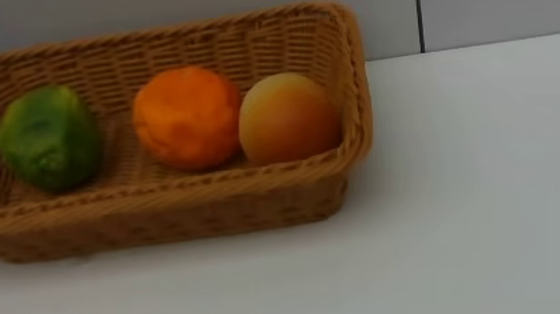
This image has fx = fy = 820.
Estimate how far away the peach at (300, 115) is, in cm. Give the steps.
Actual size: about 7.2 cm
Edge pixels: (239, 124), (342, 109)
Size in pixels = sqrt((342 - 239)^2 + (124 - 109)^2) = 104 px
Depth = focal length * actual size / size in pixels = 820 * 7.2 / 104 = 56.8 cm
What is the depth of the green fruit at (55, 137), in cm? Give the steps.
Actual size: about 6.6 cm
Edge pixels: (8, 169), (92, 113)
Size in pixels = sqrt((92 - 8)^2 + (169 - 113)^2) = 101 px
Depth = focal length * actual size / size in pixels = 820 * 6.6 / 101 = 53.6 cm
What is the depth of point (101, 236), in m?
0.536
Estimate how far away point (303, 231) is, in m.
0.553
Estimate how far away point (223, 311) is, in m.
0.513
